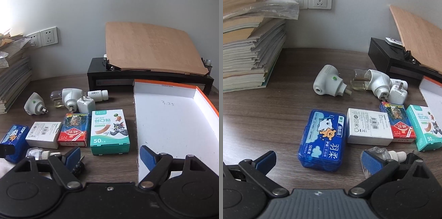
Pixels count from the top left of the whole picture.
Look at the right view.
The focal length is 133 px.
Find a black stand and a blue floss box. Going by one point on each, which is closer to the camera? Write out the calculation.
Black stand: pixel (391, 57), depth ≈ 27.8 cm
Blue floss box: pixel (322, 139), depth ≈ 17.9 cm
Compare the depths: 17.9 < 27.8
Closer: blue floss box
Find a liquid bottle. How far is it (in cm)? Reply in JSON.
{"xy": [360, 85], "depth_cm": 28.3}
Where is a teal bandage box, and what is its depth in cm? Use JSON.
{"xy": [426, 127], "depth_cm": 19.6}
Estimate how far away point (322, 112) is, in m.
0.208
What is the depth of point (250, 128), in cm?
22.3
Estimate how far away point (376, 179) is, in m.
0.069
